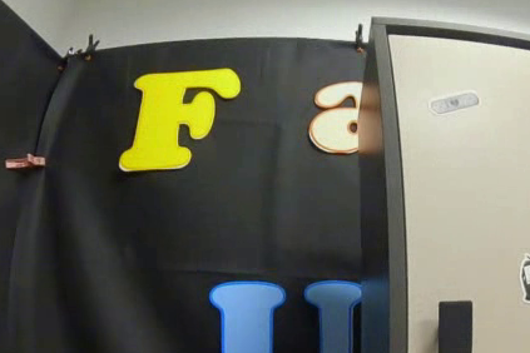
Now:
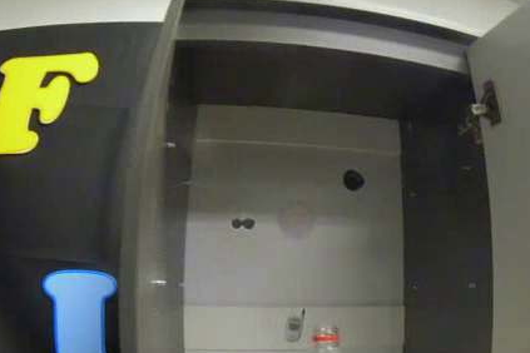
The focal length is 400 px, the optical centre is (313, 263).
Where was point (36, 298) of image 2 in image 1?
[202, 310]
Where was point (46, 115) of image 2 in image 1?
[197, 131]
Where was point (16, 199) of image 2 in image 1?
[173, 214]
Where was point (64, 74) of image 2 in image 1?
[206, 90]
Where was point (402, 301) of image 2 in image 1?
out of view
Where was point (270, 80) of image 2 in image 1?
hidden
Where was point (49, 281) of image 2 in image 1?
[215, 293]
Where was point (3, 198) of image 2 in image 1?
[158, 213]
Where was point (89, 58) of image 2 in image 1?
[229, 74]
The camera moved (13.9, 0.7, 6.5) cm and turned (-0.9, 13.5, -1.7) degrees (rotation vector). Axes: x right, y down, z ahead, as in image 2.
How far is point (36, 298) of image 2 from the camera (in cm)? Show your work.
In image 1: (202, 310)
Lens distortion: too large to triangulate
Depth by eye ~ 65.6 cm
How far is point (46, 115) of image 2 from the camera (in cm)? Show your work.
In image 1: (197, 131)
Lens distortion: too large to triangulate
Depth by eye ~ 67.9 cm
